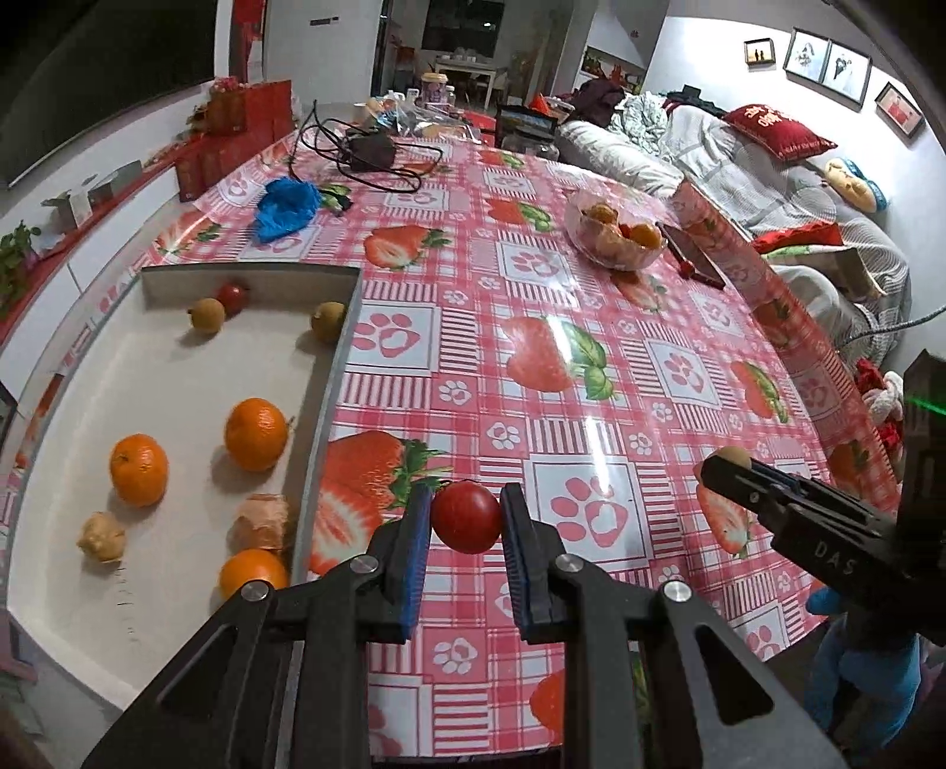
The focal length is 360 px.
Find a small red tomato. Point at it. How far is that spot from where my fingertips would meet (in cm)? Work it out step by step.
Where the fingertips would meet: at (462, 498), depth ≈ 13.1 cm
Small red tomato: at (465, 511), depth ≈ 11.0 cm
Ahead = object depth - fingertip depth = 11.0 - 13.1 = -2.1 cm
Right of the fingertips ≈ 0.1 cm
Down from the fingertips ≈ -0.1 cm
Straight-line distance = √(ahead² + right² + down²) = √((-2.1)² + 0.1² + (-0.1)²) = 2.1 cm
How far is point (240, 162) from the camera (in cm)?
153.1
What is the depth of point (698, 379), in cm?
28.1
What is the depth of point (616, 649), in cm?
5.1
